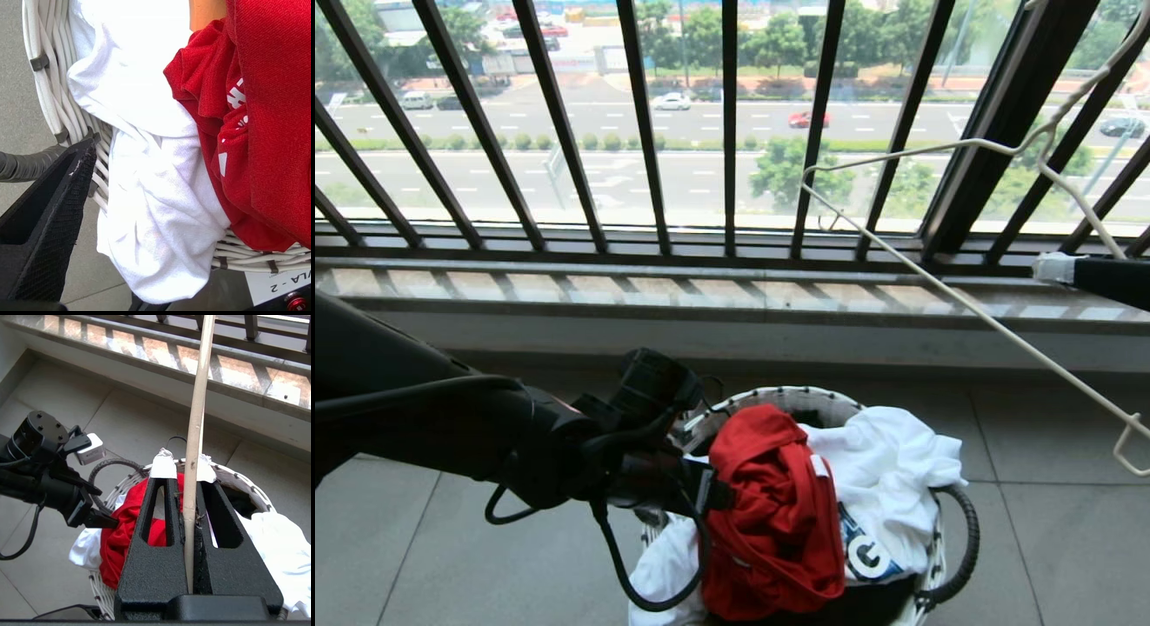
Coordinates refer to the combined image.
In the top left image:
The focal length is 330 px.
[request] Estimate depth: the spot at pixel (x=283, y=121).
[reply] 115mm
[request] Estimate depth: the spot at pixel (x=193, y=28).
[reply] 158mm
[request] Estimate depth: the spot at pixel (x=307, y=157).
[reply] 112mm
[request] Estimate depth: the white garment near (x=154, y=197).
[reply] 207mm
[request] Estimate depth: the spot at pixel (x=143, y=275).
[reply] 225mm
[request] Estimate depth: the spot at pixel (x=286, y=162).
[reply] 118mm
